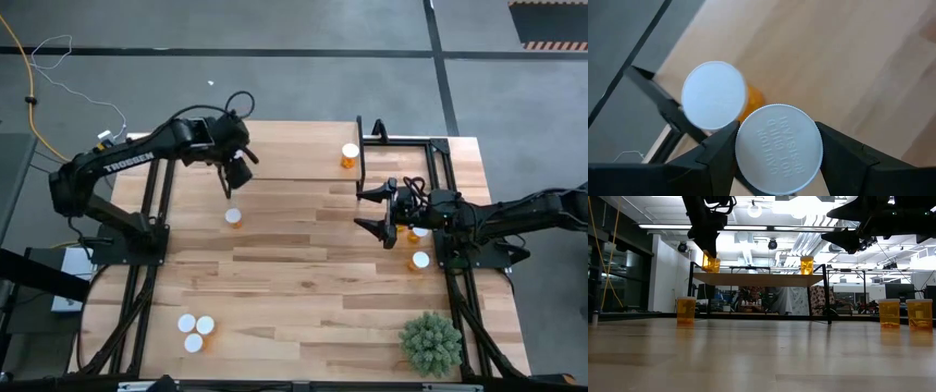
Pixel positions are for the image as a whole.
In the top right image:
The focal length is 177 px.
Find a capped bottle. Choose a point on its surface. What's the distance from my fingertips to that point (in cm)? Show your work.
Where the fingertips would meet: at (779, 130), depth ≈ 11.0 cm
Capped bottle: at (778, 148), depth ≈ 8.9 cm
Forward = object depth - fingertip depth = 8.9 - 11.0 = -2.1 cm
Right of the fingertips ≈ -0.2 cm
Down from the fingertips ≈ 0.6 cm
Distance = √(forward² + right² + down²) = √((-2.1)² + (-0.2)² + 0.6²) = 2.2 cm
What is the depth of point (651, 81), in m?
0.19
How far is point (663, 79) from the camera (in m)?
0.20
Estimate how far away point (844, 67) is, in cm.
30.0
